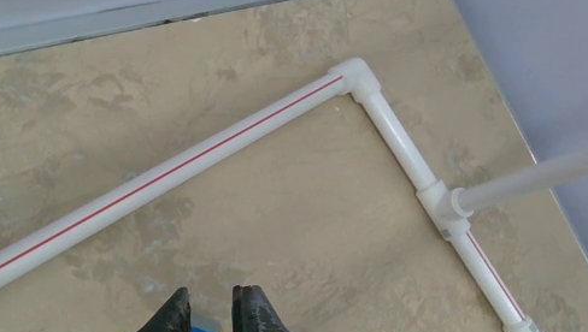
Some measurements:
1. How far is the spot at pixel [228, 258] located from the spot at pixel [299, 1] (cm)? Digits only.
32.9
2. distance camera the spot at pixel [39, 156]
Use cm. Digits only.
42.7
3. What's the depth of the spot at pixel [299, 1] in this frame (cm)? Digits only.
63.8
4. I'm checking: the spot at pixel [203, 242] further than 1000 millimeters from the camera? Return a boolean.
False
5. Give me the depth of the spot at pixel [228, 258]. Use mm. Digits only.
481
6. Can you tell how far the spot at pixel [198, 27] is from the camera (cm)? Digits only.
55.3
